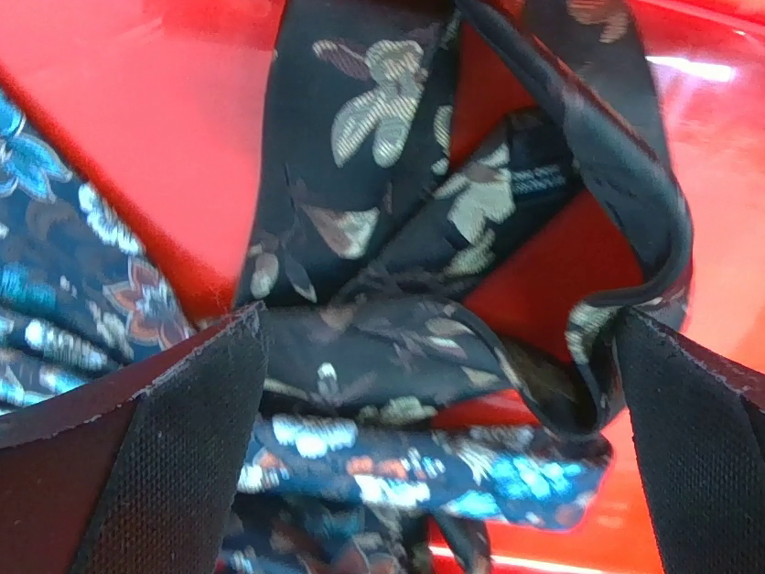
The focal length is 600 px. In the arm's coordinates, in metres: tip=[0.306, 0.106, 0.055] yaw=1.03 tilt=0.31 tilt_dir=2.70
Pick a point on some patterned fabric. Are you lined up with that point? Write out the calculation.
Patterned fabric: at (42, 307)
Where the gripper would land: (449, 258)
Error right in the image ≈ -0.131 m
Error up in the image ≈ -0.024 m
Image right, in the arm's axes = (cos(yaw), sin(yaw)) = (cos(1.03), sin(1.03)) = (0.515, 0.857)
Image up, in the arm's axes = (-sin(yaw), cos(yaw)) = (-0.857, 0.515)
Move = error right × image right + error up × image up = -0.131 × (0.515, 0.857) + (-0.024) × (-0.857, 0.515) = (-0.047, -0.125) m
New position = tip + move = (0.306, 0.106) + (-0.047, -0.125) = (0.259, -0.019) m
Distance to move = √((-0.047)² + (-0.125)²) = 0.134 m
Lined up (within 0.02 m)? 0.134 ≥ 0.02, so no
